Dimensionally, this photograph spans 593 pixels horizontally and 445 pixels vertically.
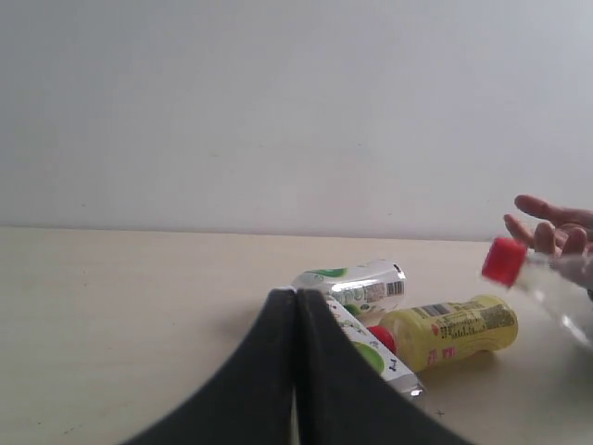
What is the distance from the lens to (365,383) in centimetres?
7.5

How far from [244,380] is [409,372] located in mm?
325

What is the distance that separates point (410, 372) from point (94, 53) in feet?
1.736

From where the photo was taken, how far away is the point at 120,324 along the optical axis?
1.572 ft

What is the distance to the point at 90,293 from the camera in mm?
522

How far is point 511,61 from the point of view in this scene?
2.562 ft

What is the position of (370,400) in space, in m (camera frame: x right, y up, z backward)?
(0.011, -0.030, -0.070)

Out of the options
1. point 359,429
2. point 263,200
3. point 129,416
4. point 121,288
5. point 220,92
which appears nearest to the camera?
point 359,429

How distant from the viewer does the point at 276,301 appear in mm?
107

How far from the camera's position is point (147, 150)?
2.169 ft

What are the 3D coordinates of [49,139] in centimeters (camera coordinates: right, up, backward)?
(-32.9, 8.4, -61.8)

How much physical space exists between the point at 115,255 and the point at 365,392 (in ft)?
1.964

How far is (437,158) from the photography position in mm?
818

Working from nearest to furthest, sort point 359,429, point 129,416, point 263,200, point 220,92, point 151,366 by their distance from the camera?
point 359,429
point 129,416
point 151,366
point 220,92
point 263,200

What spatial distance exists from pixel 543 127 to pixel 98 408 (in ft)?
2.774

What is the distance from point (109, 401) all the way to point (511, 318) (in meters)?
0.423

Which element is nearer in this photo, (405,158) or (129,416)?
(129,416)

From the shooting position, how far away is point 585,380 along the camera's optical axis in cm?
51.3

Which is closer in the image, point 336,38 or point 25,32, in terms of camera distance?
point 25,32

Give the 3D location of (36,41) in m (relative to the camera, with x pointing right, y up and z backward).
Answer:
(-0.318, 0.198, -0.569)

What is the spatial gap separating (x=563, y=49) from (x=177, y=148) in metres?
0.679

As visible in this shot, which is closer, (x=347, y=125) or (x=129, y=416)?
(x=129, y=416)

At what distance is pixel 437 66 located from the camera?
744 millimetres
